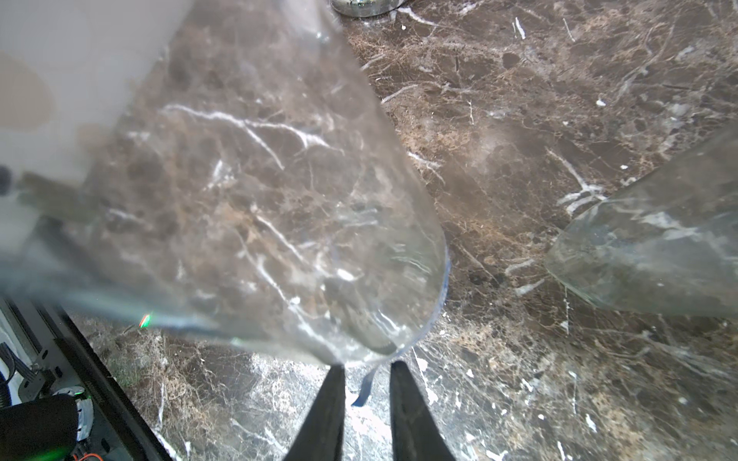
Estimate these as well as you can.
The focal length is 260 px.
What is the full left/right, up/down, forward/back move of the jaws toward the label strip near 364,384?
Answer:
4 mm to the left, 121 mm down and 79 mm forward to get there.
